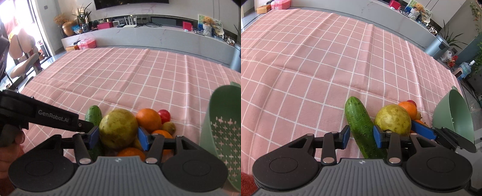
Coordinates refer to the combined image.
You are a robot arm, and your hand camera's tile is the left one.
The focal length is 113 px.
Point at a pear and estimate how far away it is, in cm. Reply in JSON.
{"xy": [118, 128], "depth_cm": 15.0}
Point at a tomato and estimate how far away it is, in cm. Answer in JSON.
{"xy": [164, 115], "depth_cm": 19.2}
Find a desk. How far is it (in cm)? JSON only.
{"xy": [120, 72], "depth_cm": 35.1}
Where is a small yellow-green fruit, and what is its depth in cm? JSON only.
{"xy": [169, 127], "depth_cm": 17.3}
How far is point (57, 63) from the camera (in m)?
0.537
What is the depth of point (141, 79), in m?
0.309
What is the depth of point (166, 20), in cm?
127.8
